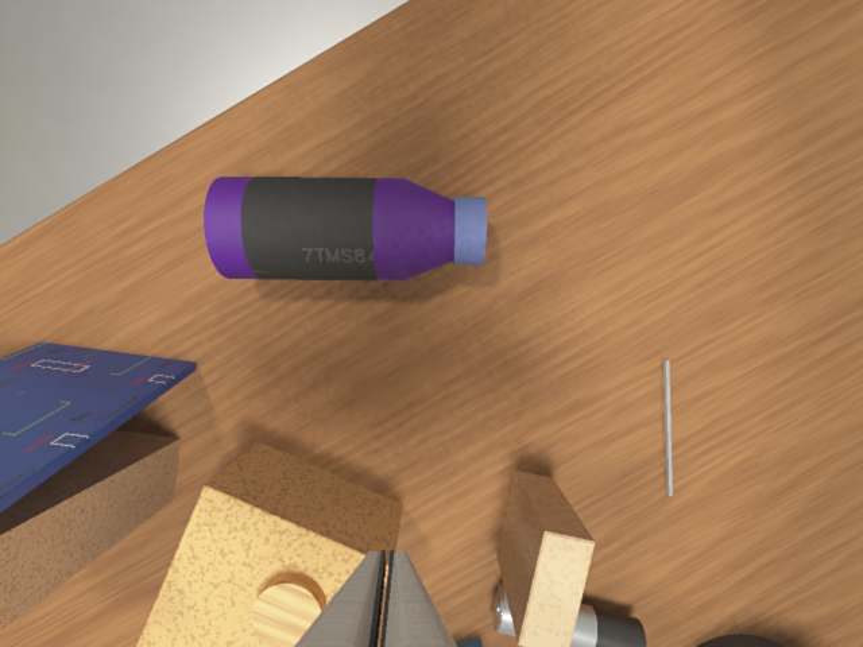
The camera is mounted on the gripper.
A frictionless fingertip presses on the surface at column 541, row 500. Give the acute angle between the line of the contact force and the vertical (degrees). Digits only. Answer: 90
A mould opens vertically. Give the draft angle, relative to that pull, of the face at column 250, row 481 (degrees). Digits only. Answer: 0
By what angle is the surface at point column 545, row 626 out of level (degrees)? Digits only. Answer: 0
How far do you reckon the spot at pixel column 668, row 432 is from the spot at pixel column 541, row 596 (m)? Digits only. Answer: 0.11
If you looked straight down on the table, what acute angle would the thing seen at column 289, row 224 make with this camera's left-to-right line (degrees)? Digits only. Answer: 1
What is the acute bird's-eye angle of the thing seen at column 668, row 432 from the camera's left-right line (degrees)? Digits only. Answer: 87
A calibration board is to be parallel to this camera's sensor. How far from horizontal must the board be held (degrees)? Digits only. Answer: 3
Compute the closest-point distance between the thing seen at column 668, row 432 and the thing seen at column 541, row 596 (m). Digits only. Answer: 0.06
